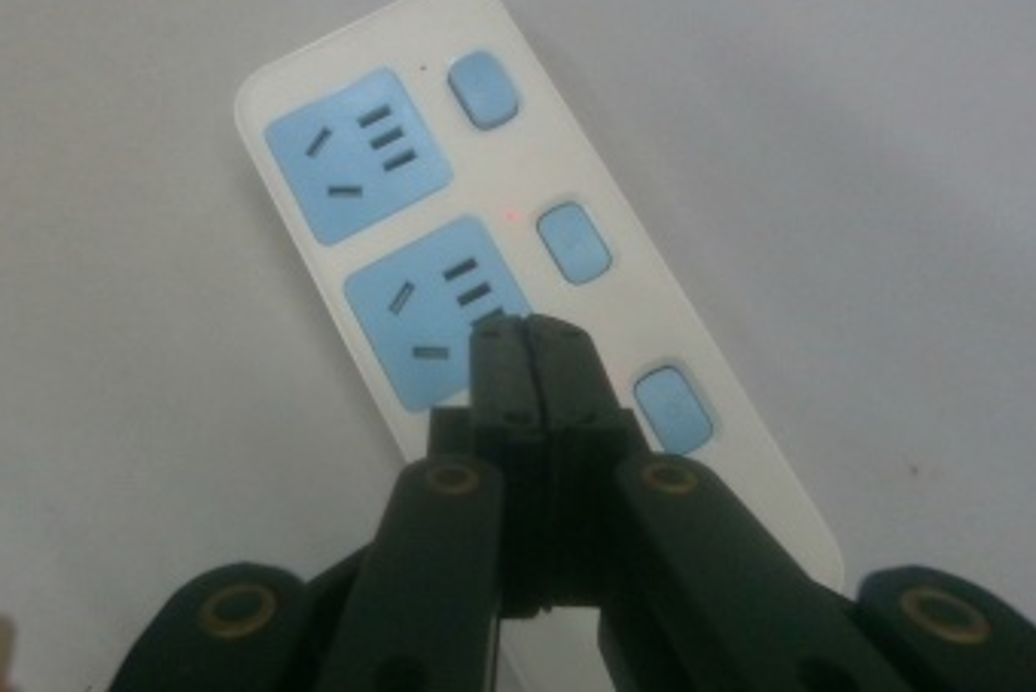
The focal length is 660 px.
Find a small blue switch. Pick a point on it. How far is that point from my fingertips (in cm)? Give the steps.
Where the fingertips would meet: pixel (517, 364), depth: about 11.2 cm
Small blue switch: pixel (482, 86), depth: about 15.5 cm
Forward = object depth - fingertip depth = 15.5 - 11.2 = 4.3 cm
Right of the fingertips: about -0.5 cm
Down from the fingertips: about -6.2 cm
Total distance = sqrt(forward^2 + right^2 + down^2) = sqrt(4.3^2 + (-0.5)^2 + (-6.2)^2) = 7.6 cm
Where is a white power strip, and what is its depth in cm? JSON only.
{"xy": [455, 211], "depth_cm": 15.0}
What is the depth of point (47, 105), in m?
0.19
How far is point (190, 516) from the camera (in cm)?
16.7
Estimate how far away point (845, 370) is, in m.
0.17
